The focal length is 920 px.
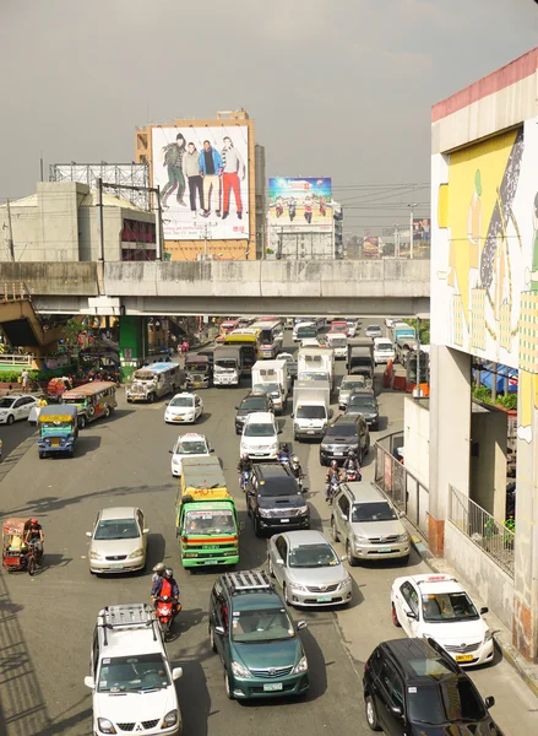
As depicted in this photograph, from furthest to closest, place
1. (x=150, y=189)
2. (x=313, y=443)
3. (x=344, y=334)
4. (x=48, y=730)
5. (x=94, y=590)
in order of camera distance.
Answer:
(x=344, y=334), (x=150, y=189), (x=313, y=443), (x=94, y=590), (x=48, y=730)

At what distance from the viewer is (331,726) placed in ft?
43.9

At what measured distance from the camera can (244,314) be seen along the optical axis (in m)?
46.2

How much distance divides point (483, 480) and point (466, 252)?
634cm

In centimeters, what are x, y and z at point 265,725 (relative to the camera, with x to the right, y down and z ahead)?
(-5, 523, 1345)

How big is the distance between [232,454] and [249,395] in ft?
22.5

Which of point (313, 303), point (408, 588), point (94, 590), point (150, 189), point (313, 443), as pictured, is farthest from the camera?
point (150, 189)

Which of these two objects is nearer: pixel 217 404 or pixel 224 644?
pixel 224 644

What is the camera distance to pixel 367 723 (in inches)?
531

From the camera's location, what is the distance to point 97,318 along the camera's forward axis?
250 ft

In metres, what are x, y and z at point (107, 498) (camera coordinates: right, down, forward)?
(-4.92, 3.97, 27.94)

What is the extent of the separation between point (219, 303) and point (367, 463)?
16810 millimetres

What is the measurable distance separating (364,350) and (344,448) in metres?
18.7

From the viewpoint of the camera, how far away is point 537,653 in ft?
49.8

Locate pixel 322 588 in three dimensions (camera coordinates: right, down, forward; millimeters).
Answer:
(1066, 4350, 18172)

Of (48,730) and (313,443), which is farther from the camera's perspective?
(313,443)

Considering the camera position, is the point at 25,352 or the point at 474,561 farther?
the point at 25,352

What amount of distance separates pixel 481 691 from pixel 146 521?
40.7 feet

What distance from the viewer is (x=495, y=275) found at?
57.0ft

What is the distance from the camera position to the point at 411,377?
49719 millimetres

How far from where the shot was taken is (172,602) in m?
17.2

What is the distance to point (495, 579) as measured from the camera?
17.4 meters

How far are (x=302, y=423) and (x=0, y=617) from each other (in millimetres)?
19526
